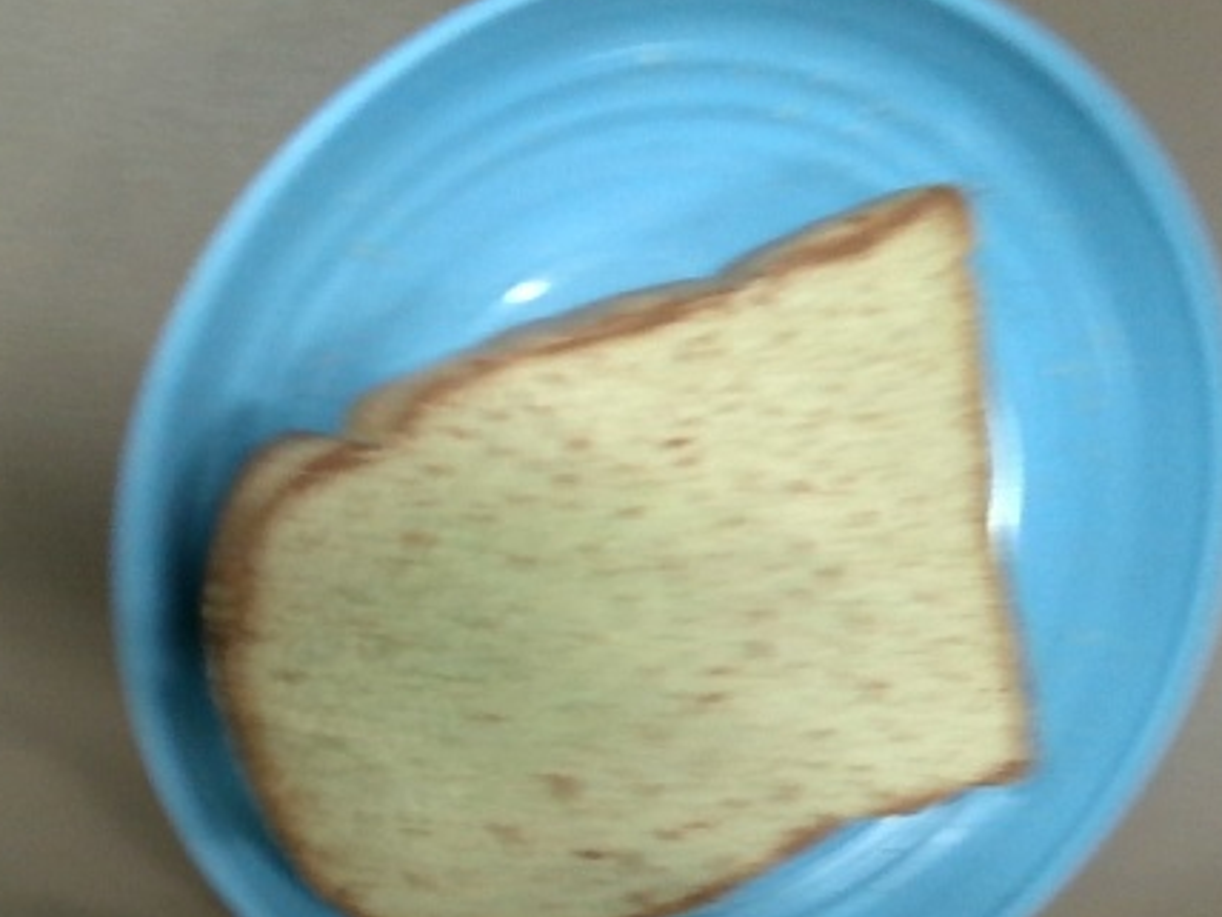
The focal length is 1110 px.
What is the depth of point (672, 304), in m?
0.172
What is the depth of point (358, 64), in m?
0.174
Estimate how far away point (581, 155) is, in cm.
18.0
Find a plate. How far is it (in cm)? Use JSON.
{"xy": [261, 315], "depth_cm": 17.0}
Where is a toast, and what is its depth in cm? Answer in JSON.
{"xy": [649, 584], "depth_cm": 18.2}
